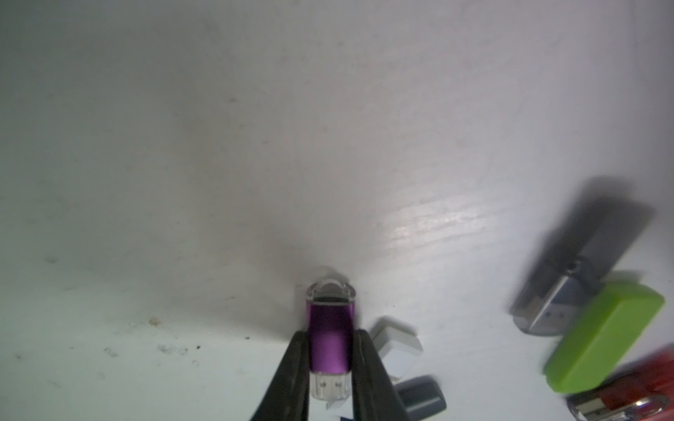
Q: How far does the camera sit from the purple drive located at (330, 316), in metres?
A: 0.084 m.
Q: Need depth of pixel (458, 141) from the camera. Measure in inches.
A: The camera is 2.5 in from pixel (458, 141).
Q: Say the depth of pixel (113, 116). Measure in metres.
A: I'd say 0.061 m.
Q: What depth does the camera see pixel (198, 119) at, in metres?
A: It's 0.062 m away.
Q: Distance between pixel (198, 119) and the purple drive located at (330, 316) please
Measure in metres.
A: My estimate is 0.071 m.
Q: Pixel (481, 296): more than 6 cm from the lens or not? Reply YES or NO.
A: YES
